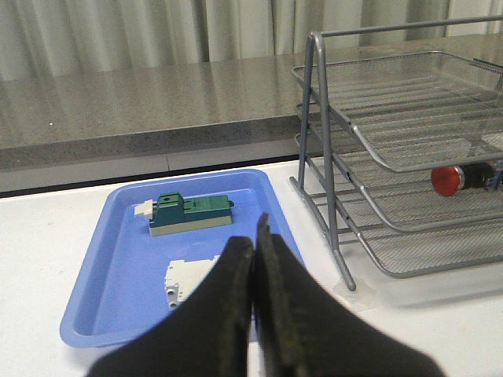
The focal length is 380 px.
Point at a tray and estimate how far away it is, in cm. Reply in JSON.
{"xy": [118, 298], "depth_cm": 45.6}
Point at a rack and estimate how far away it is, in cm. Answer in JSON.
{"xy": [390, 119], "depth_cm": 50.0}
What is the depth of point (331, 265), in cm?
48.5
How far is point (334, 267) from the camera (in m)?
0.482
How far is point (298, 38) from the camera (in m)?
1.228
